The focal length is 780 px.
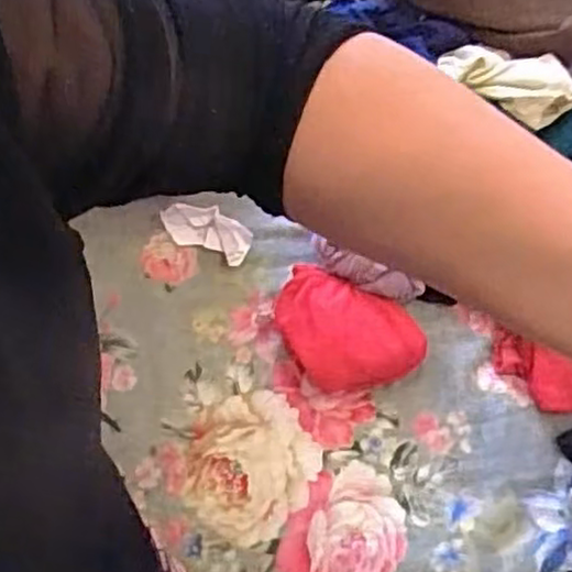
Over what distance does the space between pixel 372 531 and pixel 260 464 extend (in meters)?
0.09

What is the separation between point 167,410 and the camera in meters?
0.58

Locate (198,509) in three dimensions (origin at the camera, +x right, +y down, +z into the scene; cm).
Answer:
(-6.3, 15.8, 56.0)

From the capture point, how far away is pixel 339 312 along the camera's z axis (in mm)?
579

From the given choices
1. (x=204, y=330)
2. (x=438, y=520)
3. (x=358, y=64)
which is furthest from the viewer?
(x=204, y=330)

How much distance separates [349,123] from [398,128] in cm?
1.9

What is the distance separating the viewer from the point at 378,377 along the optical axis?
0.58 m

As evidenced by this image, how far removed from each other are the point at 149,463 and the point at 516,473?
10.14 inches

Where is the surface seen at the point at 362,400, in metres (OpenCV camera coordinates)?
(0.054, 0.083, 0.583)

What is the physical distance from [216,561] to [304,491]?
7.7 centimetres

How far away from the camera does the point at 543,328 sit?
30.6 cm

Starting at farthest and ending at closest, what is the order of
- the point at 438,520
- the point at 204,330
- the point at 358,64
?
1. the point at 204,330
2. the point at 438,520
3. the point at 358,64

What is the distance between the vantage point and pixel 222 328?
1.994 ft

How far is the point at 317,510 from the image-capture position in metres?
0.55

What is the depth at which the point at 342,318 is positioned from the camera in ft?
1.89

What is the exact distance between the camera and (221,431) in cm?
57.5

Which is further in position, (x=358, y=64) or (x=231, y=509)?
(x=231, y=509)

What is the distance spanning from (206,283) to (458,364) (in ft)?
0.67

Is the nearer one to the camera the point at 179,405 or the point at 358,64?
the point at 358,64

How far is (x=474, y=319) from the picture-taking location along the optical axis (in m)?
0.62

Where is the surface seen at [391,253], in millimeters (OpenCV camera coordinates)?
(43, -14, 326)

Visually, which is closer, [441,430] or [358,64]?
[358,64]

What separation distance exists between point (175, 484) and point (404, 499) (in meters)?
0.16
